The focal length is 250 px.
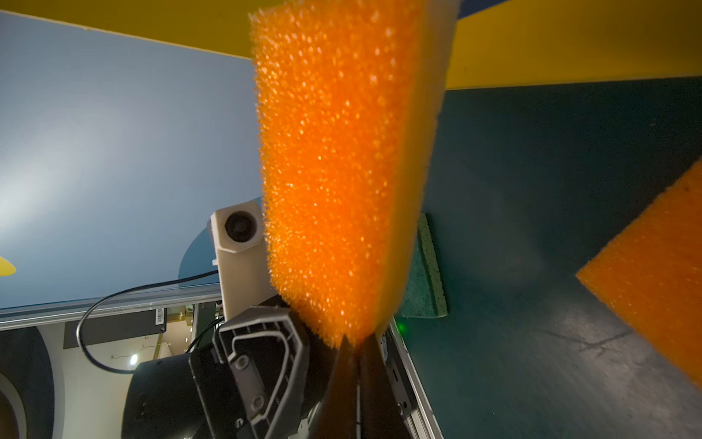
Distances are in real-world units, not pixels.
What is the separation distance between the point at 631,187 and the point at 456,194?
0.444ft

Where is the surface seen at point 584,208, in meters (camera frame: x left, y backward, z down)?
(-0.157, -0.167, 0.005)

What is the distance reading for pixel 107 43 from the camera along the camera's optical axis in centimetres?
34.1

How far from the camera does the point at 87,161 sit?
41.7cm

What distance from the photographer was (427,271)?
29.2 cm

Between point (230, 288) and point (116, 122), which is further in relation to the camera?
point (116, 122)

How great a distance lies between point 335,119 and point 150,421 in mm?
211

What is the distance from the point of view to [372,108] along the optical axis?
6.0cm

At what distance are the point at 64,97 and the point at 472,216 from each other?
577 mm

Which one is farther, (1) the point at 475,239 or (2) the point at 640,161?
(1) the point at 475,239

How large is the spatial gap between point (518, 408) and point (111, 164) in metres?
0.646

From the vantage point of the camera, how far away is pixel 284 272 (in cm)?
11.6

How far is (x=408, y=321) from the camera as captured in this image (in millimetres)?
356

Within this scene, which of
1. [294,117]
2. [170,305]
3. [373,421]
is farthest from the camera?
[170,305]

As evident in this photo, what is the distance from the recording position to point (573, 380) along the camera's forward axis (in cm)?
17.4

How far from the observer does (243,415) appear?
0.444 feet

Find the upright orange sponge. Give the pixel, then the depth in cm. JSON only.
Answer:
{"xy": [334, 171], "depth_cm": 7.5}

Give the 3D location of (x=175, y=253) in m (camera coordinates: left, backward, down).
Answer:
(0.424, -0.586, 0.119)
